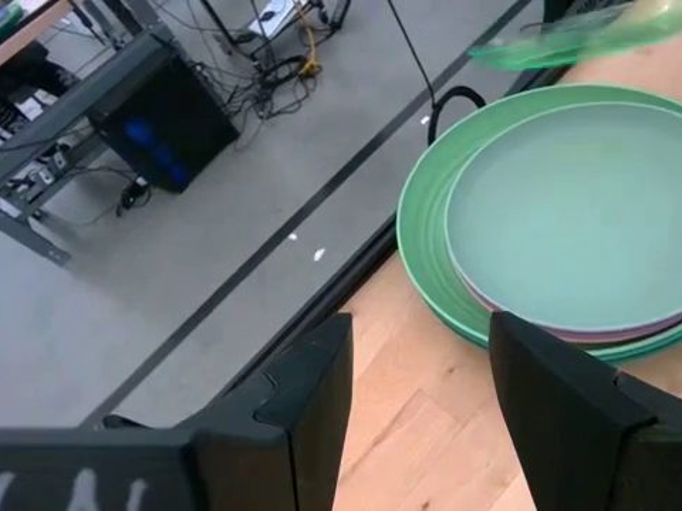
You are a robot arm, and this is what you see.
How far away does point (650,154) sit from the point where this was shot?
1) 162 millimetres
2) 41 millimetres
3) 323 millimetres
4) 81 millimetres
=> 3) 323 millimetres
Distance of point (510,409) from the lens?
1) 193 millimetres
2) 412 millimetres
3) 90 millimetres
=> 3) 90 millimetres
Give the depth of point (614,322) relative to the camera.
1) 168 millimetres
2) 65 millimetres
3) 271 millimetres
4) 105 millimetres
=> 3) 271 millimetres
